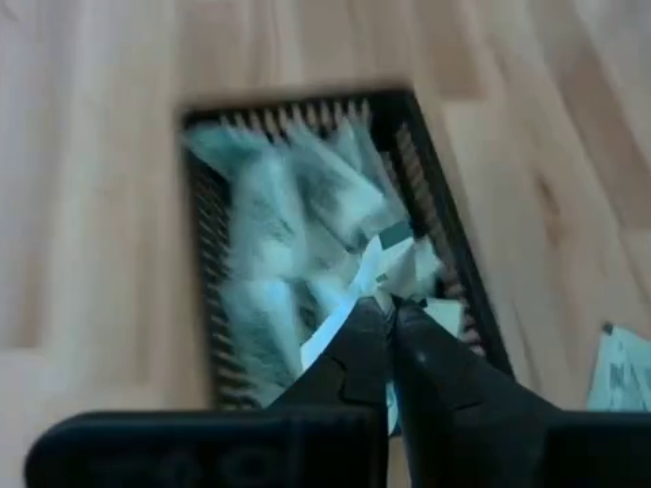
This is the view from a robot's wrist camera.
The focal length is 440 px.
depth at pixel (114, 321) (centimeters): 22.0
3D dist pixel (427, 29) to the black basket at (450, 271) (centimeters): 20.9
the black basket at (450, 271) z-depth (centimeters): 19.6
